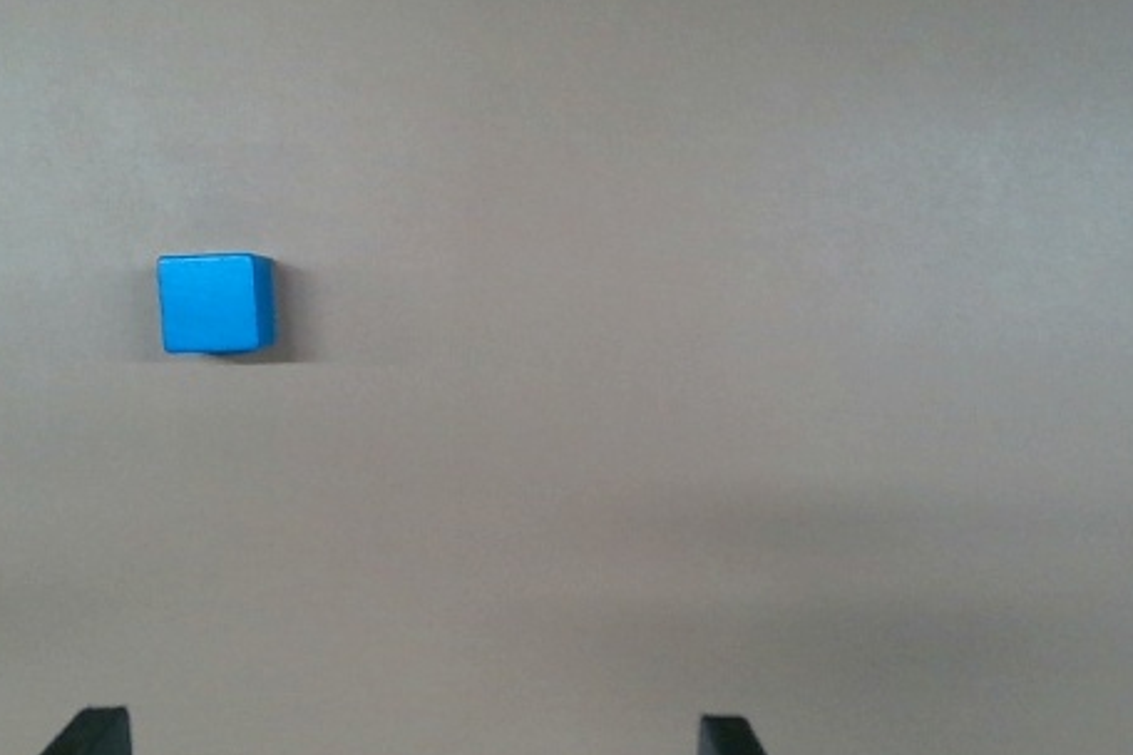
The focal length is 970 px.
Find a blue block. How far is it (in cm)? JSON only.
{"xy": [214, 291], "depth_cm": 48.7}
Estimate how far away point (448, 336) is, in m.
0.542
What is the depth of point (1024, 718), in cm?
58.0
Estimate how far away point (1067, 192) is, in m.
0.547
